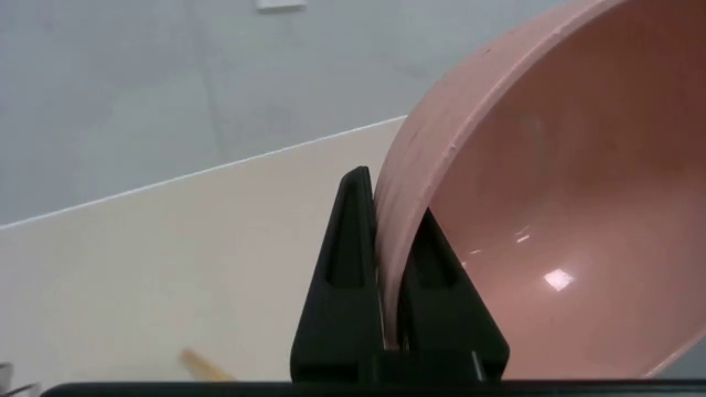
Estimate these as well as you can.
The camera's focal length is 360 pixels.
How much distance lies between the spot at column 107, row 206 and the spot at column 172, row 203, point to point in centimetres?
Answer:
10.9 centimeters
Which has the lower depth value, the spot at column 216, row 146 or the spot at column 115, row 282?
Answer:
The spot at column 115, row 282
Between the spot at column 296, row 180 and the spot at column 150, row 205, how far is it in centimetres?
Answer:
25.4 centimeters
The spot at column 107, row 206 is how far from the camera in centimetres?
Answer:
61.7 centimeters
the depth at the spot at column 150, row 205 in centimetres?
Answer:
61.9 centimeters
